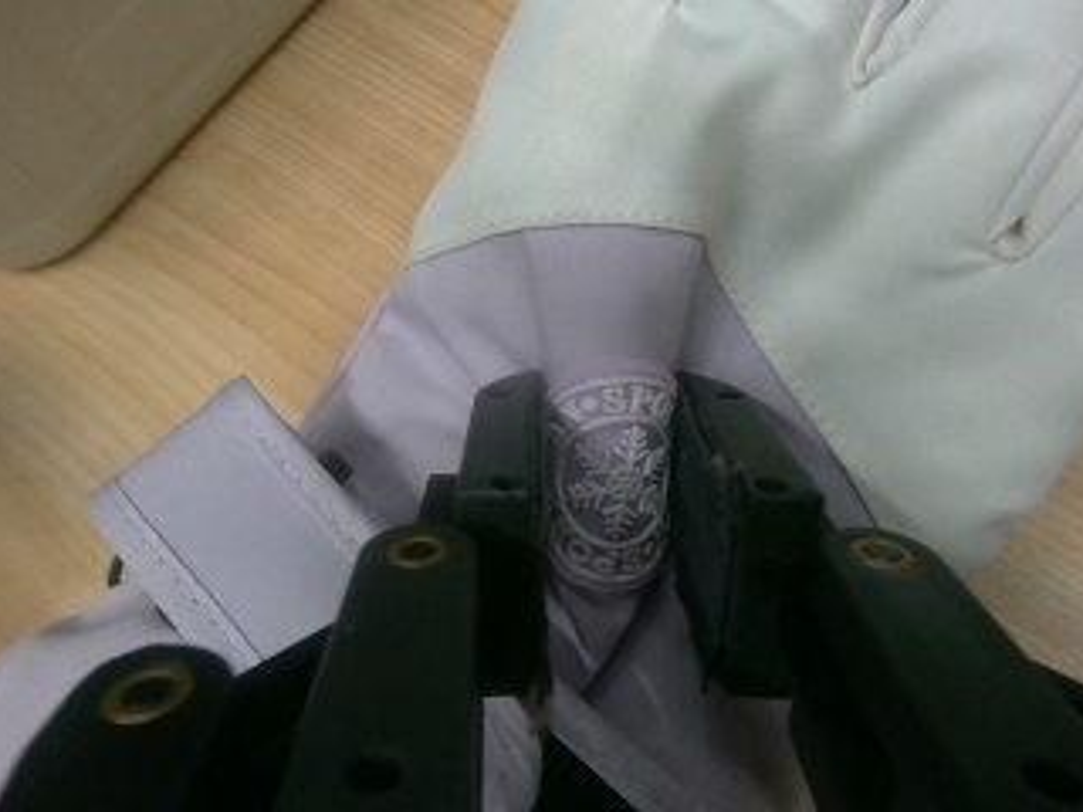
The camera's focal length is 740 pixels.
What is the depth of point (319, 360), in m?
0.178
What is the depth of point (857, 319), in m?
0.119
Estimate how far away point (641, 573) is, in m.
0.097
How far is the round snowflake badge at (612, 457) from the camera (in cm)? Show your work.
Physical size: about 2.7 cm
Opposite edges: (612, 380), (612, 587)
Size in pixels = 587 - 380 = 207 px
Distance from the camera = focal length * physical size / size in pixels = 740 * 2.7 / 207 = 9.7 cm
